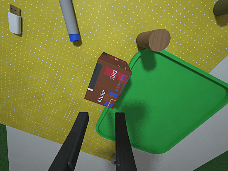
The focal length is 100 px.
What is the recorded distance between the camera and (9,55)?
187mm

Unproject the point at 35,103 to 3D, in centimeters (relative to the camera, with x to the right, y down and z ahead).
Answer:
(-20.9, 4.7, 24.3)

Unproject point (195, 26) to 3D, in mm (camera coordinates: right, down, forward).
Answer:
(139, -102, 169)

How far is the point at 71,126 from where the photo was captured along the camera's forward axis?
11.01 inches

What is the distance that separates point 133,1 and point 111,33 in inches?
2.28

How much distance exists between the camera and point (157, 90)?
0.727ft

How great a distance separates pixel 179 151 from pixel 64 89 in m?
0.410

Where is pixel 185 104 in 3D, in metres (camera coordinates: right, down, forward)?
(0.172, 0.046, 0.239)

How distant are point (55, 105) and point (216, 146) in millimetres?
499

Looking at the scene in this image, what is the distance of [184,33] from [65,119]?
1.118ft

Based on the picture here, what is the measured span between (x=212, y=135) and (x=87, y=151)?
393 millimetres

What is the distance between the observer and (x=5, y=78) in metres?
0.211

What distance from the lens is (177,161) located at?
1.176ft

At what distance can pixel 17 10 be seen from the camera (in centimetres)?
15.0

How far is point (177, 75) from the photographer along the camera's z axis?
0.205 meters

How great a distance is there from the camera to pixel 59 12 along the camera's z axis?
156 millimetres

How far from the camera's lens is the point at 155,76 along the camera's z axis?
0.207m
